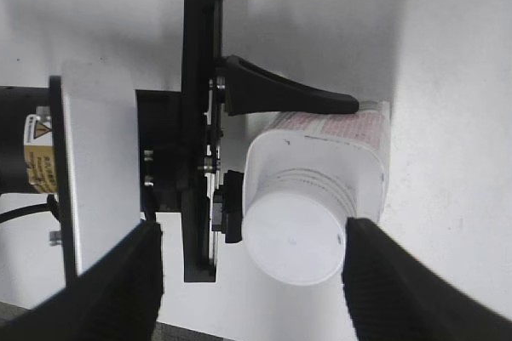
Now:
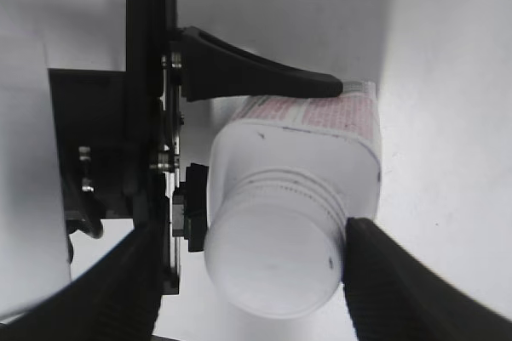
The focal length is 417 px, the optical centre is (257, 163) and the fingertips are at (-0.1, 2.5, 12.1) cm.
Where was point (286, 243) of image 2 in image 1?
[305, 223]
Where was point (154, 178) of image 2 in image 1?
[199, 179]
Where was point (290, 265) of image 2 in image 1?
[308, 240]
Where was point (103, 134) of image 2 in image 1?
[162, 140]
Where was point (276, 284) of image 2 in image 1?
[297, 254]
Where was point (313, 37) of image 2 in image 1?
[335, 63]
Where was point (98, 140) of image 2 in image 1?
[158, 145]
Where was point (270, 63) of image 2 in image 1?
[296, 85]
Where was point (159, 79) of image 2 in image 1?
[206, 98]
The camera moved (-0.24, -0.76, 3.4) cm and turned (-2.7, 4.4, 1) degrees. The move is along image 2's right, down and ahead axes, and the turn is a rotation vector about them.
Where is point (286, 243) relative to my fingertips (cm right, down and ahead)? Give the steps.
Same point in image 1: (305, 223)
Lens distortion: small
With the camera's turn undone = (305, 223) rotated by (2.7, -4.4, -1) degrees = (273, 202)
Parallax in y = 202 - 243 = -41 px
Pixels from centre = 202 - 163 = 39 px
Depth = (focal length · move down - pixels from centre · move ahead) / parallax = (417 · (-0.76) - 39 · 3.4) / (-41) = (-316.92 - 132.6) / (-41) = -449.52 / (-41) = 11.0 cm
Right of the camera = (x - centre x) · depth / focal length = (286 - 257) · 11.0 / 417 = 0.8 cm
Down from the camera = (y - centre y) · depth / focal length = (243 - 163) · 11.0 / 417 = 2.1 cm
From the fingertips = (right, down, depth) - fingertips = (0.8, 2.1, 11.0) - (-0.1, 2.5, 12.1) = (0.9, -0.4, -1.1) cm
Is that point where the fingertips would close? yes
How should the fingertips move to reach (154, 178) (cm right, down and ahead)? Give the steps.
Same point in image 1: (199, 179)
Lens distortion: small
With the camera's turn undone = (199, 179) rotated by (2.7, -4.4, -1) degrees = (166, 161)
Parallax in y = 161 - 178 = -17 px
Pixels from centre = 161 - 163 = -2 px
Depth = (focal length · move down - pixels from centre · move ahead) / parallax = (417 · (-0.76) - (-2) · 3.4) / (-17) = (-316.92 - (-6.8)) / (-17) = -310.12 / (-17) = 18.2 cm
Right of the camera = (x - centre x) · depth / focal length = (154 - 257) · 18.2 / 417 = -4.5 cm
Down from the camera = (y - centre y) · depth / focal length = (178 - 163) · 18.2 / 417 = 0.7 cm
From the fingertips = (right, down, depth) - fingertips = (-4.5, 0.7, 18.2) - (-0.1, 2.5, 12.1) = (-4.4, -1.8, 6.1) cm
Is that point where the fingertips would close? no
